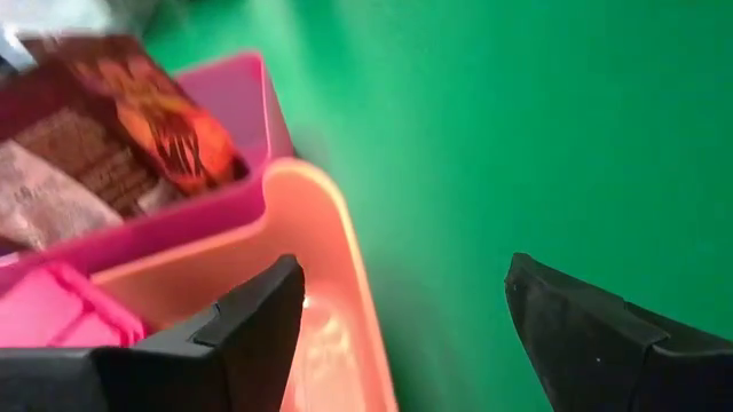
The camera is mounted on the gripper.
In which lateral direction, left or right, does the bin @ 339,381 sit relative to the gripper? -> left
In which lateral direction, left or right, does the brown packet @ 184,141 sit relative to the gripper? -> left
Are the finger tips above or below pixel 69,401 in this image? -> above
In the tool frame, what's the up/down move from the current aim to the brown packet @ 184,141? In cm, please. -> 2.3 up
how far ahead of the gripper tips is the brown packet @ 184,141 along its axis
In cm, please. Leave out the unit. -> 9.5
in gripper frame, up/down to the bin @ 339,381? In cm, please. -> 7.2 down
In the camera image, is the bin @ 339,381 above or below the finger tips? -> below
